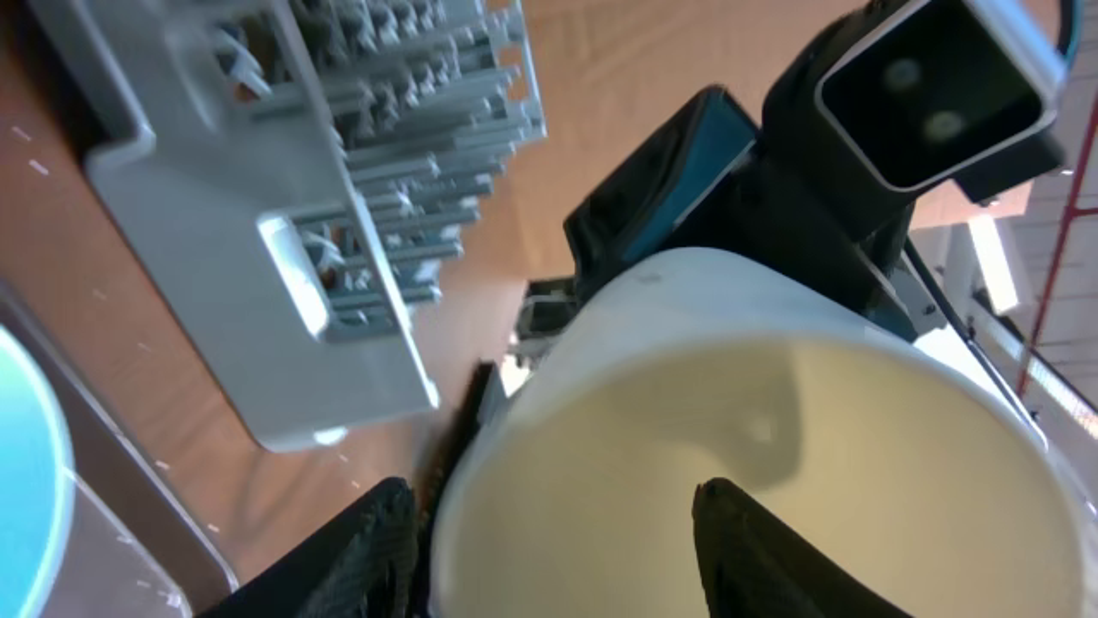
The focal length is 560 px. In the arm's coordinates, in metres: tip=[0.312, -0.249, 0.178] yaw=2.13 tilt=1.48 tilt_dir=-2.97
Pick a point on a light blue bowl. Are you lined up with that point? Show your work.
Light blue bowl: at (36, 447)
Going straight down, the gripper lands: left of the picture
Offset right in the picture ≈ 0.007 m
Offset up in the picture ≈ 0.030 m
Picture right, in the arm's axes = (cos(yaw), sin(yaw)) = (cos(2.13), sin(2.13)) = (-0.531, 0.848)
Picture up, in the arm's axes = (-sin(yaw), cos(yaw)) = (-0.848, -0.531)
Move = offset right · picture right + offset up · picture up = 0.007 · (-0.531, 0.848) + 0.030 · (-0.848, -0.531) = (-0.029, -0.010) m
New position = tip + move = (0.312, -0.249) + (-0.029, -0.010) = (0.283, -0.259) m
Distance to move = √((-0.029)² + (-0.010)²) = 0.031 m
Lined up (within 0.02 m)? 0.031 ≥ 0.02, so no
